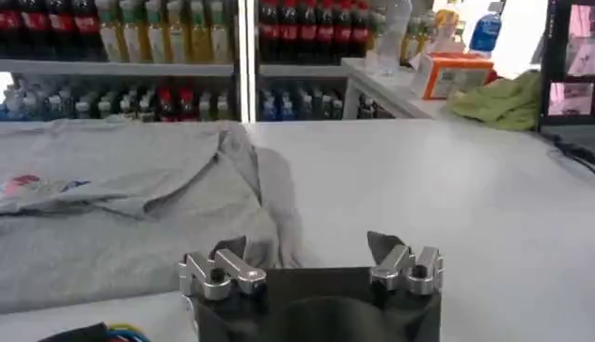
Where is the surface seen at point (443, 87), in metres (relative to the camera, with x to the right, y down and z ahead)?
(0.321, -0.199, 0.688)

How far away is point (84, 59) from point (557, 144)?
1322mm

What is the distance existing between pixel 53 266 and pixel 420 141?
0.471 m

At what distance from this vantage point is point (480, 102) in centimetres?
57.6

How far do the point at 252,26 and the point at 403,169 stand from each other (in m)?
0.826

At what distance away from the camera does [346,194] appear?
34.3 centimetres

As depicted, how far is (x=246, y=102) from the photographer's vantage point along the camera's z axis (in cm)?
113.3

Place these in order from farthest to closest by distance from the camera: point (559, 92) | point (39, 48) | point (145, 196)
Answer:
point (39, 48), point (559, 92), point (145, 196)

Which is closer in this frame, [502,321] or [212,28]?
[502,321]

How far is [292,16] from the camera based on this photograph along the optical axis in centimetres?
112.6

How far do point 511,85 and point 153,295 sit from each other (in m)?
0.663

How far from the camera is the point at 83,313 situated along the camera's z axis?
0.200m

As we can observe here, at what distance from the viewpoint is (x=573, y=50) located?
1.758ft

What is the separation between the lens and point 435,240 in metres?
0.288

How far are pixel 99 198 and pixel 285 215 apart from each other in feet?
0.607

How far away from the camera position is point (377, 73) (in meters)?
0.887

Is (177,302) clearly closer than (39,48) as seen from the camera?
Yes

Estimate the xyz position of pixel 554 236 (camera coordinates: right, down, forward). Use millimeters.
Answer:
(255, 60, 305)

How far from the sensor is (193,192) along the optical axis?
0.321m

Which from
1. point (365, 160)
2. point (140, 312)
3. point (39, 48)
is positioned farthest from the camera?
point (39, 48)

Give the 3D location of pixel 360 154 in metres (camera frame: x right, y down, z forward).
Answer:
(0.082, -0.030, 0.430)

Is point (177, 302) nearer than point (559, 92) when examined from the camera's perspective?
Yes

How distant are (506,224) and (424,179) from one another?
100 mm
